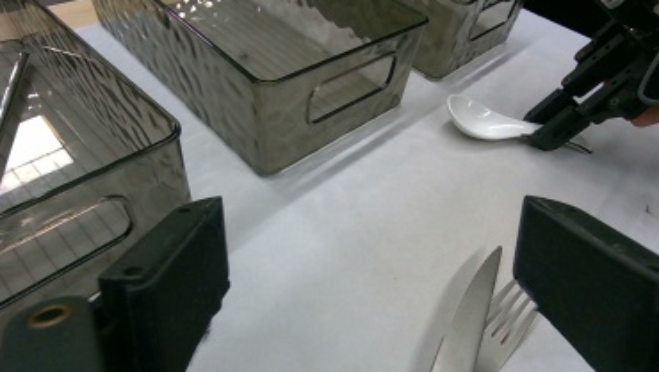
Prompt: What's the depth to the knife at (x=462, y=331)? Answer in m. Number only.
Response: 0.196

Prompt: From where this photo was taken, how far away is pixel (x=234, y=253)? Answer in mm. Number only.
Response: 224

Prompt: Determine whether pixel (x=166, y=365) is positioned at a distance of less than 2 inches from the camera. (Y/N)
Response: N

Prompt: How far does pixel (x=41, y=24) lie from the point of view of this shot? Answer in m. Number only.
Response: 0.252

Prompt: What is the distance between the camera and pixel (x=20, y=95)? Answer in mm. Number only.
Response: 287

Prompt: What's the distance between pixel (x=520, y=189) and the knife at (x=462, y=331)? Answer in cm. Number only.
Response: 13.8

